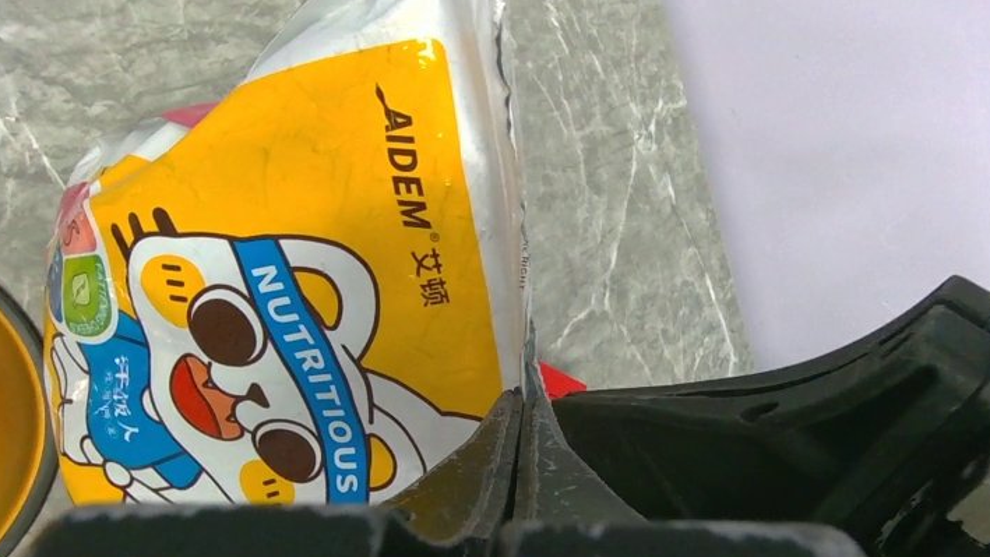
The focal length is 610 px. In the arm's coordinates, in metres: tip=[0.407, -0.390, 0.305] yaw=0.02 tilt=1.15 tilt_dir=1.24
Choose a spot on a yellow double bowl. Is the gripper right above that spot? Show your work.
Yellow double bowl: at (7, 452)
Where the gripper would land: (266, 410)
Gap right in the picture ≈ -0.119 m
Gap up in the picture ≈ -0.023 m
Picture right, in the arm's axes = (cos(yaw), sin(yaw)) = (cos(0.02), sin(0.02)) = (1.000, 0.020)
Picture up, in the arm's axes = (-sin(yaw), cos(yaw)) = (-0.020, 1.000)
Move = gap right * picture right + gap up * picture up = -0.119 * (1.000, 0.020) + (-0.023) * (-0.020, 1.000) = (-0.119, -0.025) m
New position = tip + move = (0.407, -0.390) + (-0.119, -0.025) = (0.288, -0.415) m
Length of the move = sqrt((-0.119)^2 + (-0.025)^2) = 0.122 m
Lined up (within 0.02 m)? 0.122 >= 0.02, so no
